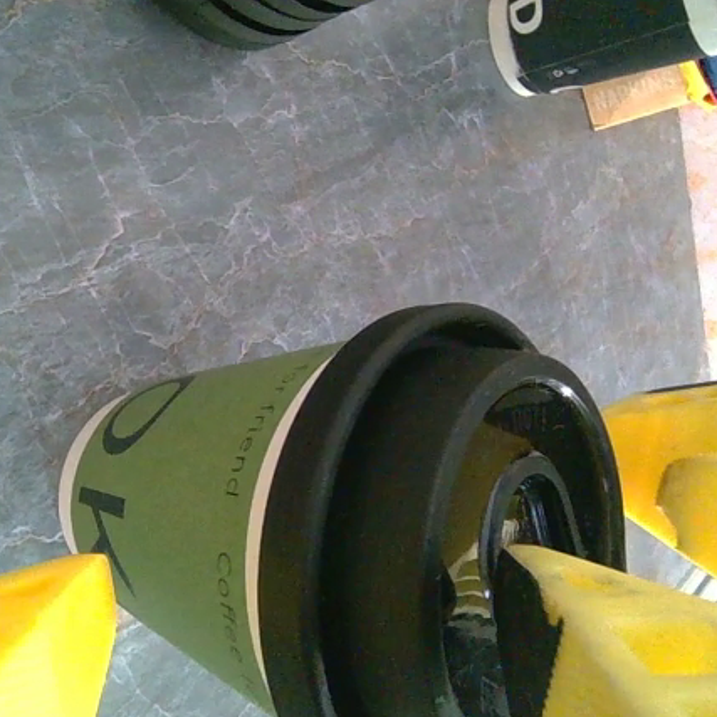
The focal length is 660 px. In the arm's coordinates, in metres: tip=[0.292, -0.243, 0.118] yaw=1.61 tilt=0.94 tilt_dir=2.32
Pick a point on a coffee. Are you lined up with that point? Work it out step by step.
Coffee: pixel (200, 523)
Spot straight below the gripper: (300, 583)
Error right in the image ≈ 0.001 m
Error up in the image ≈ 0.005 m
Image right, in the arm's axes = (cos(yaw), sin(yaw)) = (cos(1.61), sin(1.61)) = (-0.039, 0.999)
Image up, in the arm's axes = (-sin(yaw), cos(yaw)) = (-0.999, -0.039)
Move = error right * image right + error up * image up = 0.001 * (-0.039, 0.999) + 0.005 * (-0.999, -0.039) = (-0.005, 0.001) m
Target = tip + move = (0.292, -0.243) + (-0.005, 0.001) = (0.287, -0.242) m
Distance to move = sqrt((-0.005)^2 + 0.001^2) = 0.005 m
Lined up (within 0.02 m)? 0.005 < 0.02, so yes
